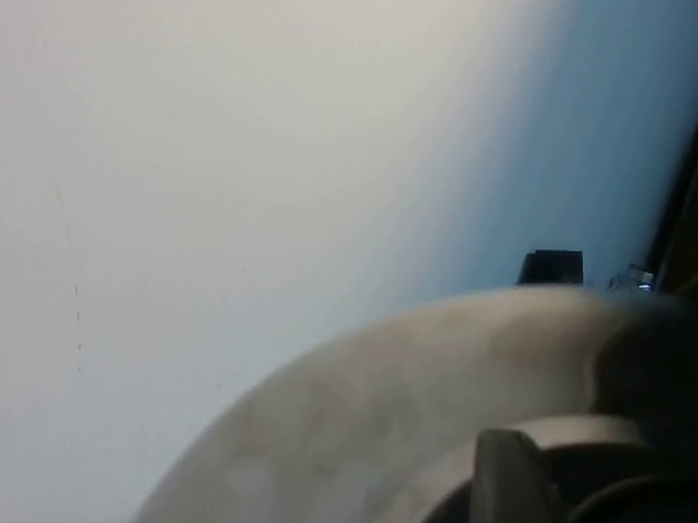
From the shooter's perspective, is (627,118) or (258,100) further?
(627,118)

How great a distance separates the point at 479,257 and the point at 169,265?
0.567 meters

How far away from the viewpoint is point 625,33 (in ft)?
3.920

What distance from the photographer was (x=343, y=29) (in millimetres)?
644

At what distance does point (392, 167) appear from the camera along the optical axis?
0.787 meters

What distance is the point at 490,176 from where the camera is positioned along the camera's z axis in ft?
3.257

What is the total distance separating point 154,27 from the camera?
0.488m

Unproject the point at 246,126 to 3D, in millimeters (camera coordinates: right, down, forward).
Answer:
(-72, -95, 589)

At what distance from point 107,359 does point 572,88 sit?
2.522 ft

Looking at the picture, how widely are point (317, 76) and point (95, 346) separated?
10.21 inches

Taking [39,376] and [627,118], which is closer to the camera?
[39,376]

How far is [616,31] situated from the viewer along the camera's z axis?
1.162m

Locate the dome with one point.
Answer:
(336, 440)

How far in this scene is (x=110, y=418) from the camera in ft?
1.905

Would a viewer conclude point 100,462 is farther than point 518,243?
No

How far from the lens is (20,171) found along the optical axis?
0.446m

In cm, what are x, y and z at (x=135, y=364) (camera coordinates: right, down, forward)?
(-14.9, 7.2, 58.2)

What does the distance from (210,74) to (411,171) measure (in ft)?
1.054
